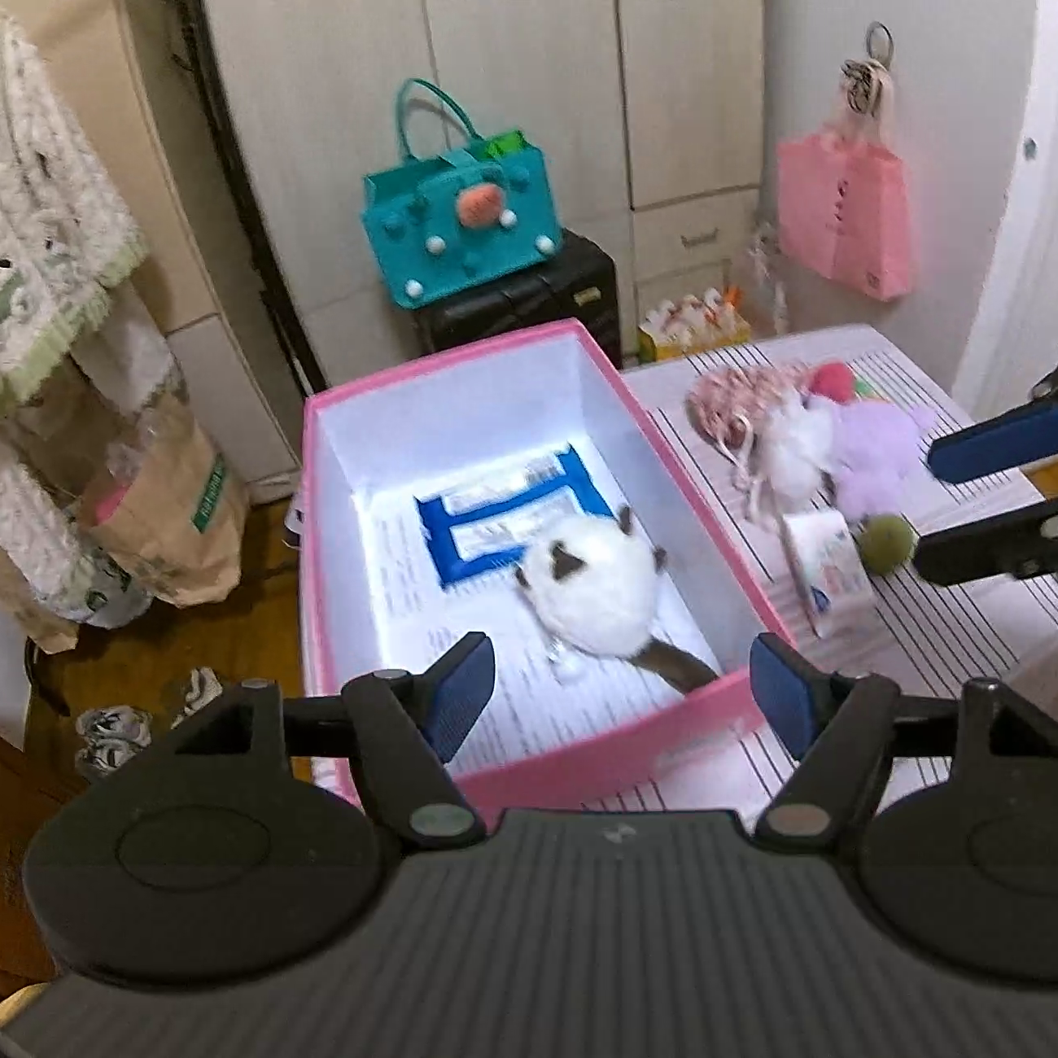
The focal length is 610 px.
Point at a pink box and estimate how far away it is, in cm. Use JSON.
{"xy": [389, 435], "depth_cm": 42.9}
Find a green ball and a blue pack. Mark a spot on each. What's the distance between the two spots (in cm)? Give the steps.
Green ball: at (886, 541), depth ≈ 37.9 cm
Blue pack: at (479, 526), depth ≈ 42.5 cm
Gap across the image ≈ 27.8 cm
Depth gap = 42.5 − 37.9 = 4.6 cm
Total distance = √(gap across the image² + depth gap²) = √(27.8² + 4.6²) = 28.2 cm
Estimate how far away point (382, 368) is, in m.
1.170
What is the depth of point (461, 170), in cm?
78.7
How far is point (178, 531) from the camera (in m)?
0.895
